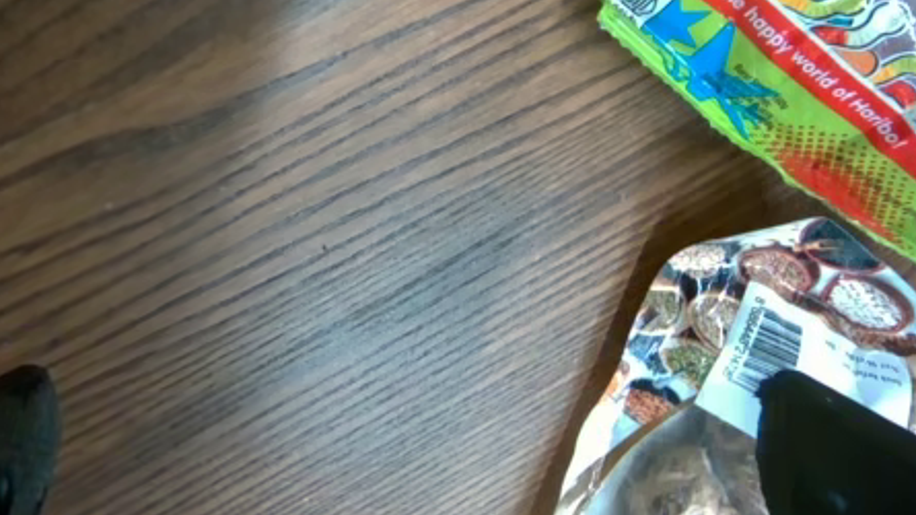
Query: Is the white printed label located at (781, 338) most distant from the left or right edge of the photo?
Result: left
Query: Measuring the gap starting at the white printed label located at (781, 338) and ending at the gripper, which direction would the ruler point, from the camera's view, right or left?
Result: left
